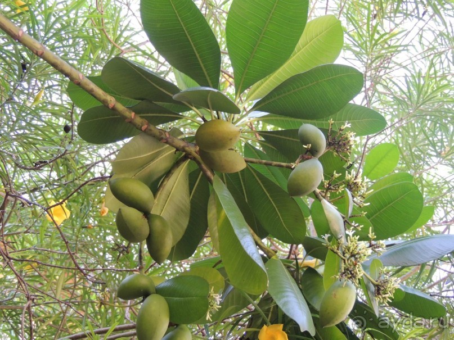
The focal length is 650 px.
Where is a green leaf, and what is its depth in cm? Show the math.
Position in the image: (339, 118)
Opposite edges: (261, 121), (385, 121)
Span in pixels = 385 - 261 = 124 px
Physical span ~ 18.3 cm
Distance = focal length * physical span / span in pixels = 650 * 18.3 / 124 = 95.9 cm
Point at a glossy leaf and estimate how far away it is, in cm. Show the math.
Position in the image: (238, 245)
Opposite edges: (216, 176), (253, 293)
Span in pixels = sqrt((253 - 216)**2 + (293 - 176)**2) = 123 px
Physical span ~ 14.0 cm
Distance = focal length * physical span / span in pixels = 650 * 14.0 / 123 = 74.0 cm
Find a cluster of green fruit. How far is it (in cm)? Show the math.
Position in the image: (141, 218)
Opposite edges: (117, 178), (165, 258)
Span in pixels = sqrt((165 - 117)**2 + (258 - 178)**2) = 93 px
Physical span ~ 11.2 cm
Distance = focal length * physical span / span in pixels = 650 * 11.2 / 93 = 78.3 cm
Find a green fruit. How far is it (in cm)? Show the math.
Position in the image: (159, 238)
Opposite edges: (157, 214), (161, 263)
Span in pixels = sqrt((161 - 157)**2 + (263 - 214)**2) = 49 px
Physical span ~ 5.9 cm
Distance = focal length * physical span / span in pixels = 650 * 5.9 / 49 = 78.3 cm
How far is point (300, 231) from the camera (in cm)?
93.1
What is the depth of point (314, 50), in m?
0.964
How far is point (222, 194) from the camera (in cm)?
78.2
